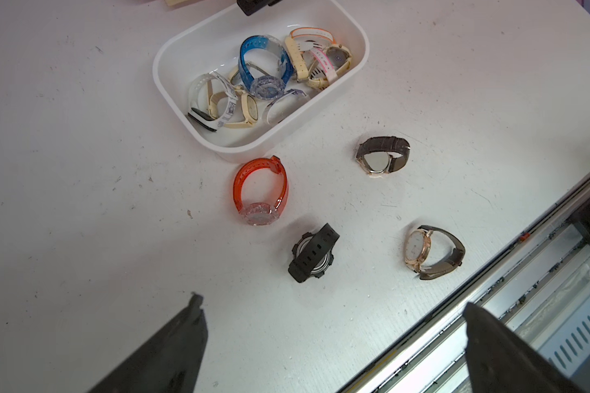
### Tell the distance of the fingers tips to the black watch. Measure in inches. Answer in JSON.
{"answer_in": 6.9}

